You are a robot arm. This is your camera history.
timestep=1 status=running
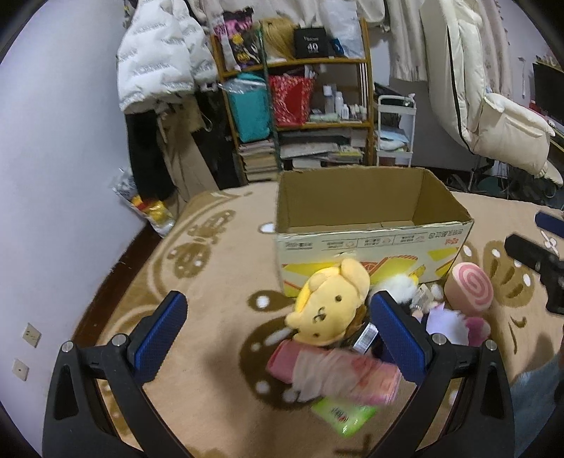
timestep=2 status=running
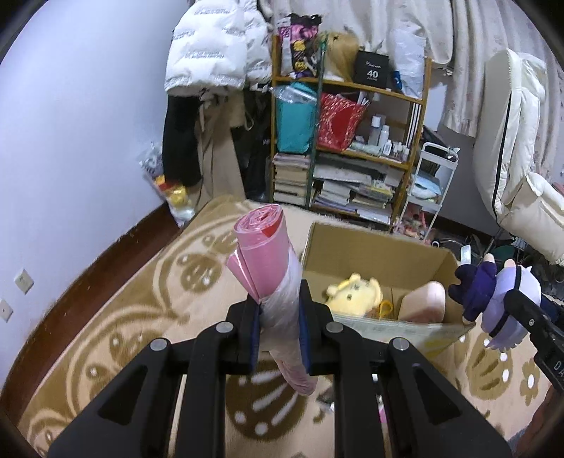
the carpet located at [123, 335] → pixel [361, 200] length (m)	1.132
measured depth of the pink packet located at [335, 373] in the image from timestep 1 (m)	0.166
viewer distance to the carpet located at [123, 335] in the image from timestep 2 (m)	0.265
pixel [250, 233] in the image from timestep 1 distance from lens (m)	0.401
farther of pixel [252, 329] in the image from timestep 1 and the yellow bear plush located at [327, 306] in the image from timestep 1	pixel [252, 329] in the image from timestep 1
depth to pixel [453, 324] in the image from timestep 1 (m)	0.139
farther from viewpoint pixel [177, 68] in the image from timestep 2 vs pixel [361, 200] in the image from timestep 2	pixel [361, 200] in the image from timestep 2
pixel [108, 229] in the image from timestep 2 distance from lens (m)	0.879
